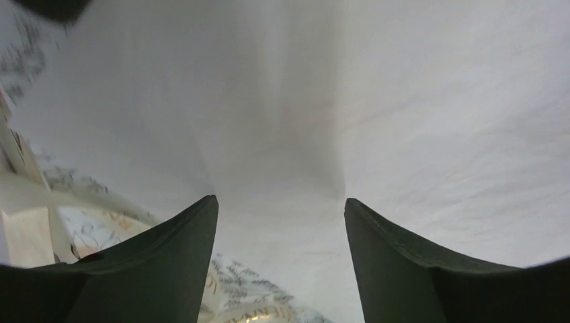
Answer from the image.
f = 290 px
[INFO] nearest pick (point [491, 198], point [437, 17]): point [437, 17]
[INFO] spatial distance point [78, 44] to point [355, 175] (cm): 15
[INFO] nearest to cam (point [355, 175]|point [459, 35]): point [459, 35]
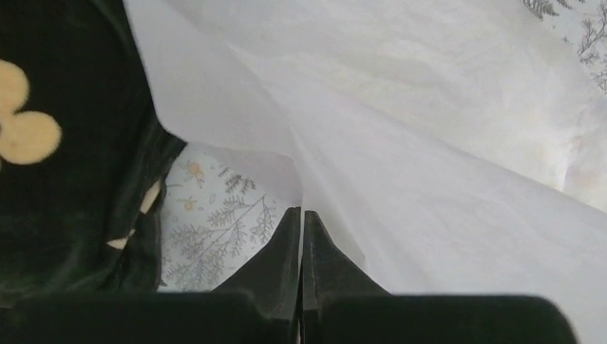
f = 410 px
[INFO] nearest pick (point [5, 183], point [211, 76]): point [5, 183]
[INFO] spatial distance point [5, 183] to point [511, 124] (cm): 45
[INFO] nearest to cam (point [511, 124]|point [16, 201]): point [16, 201]
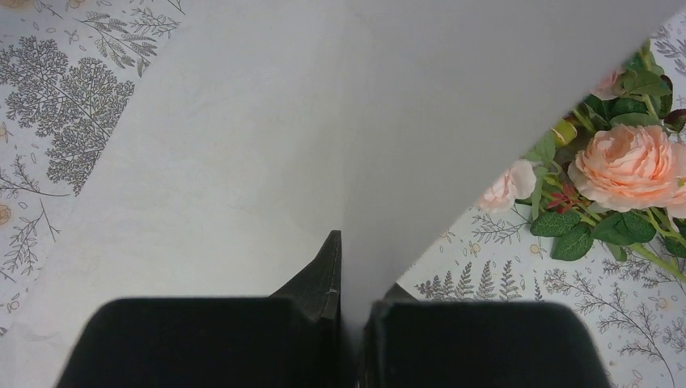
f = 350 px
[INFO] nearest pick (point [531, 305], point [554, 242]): point [531, 305]
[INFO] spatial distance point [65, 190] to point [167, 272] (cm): 11
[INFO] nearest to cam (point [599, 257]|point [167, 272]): point [167, 272]
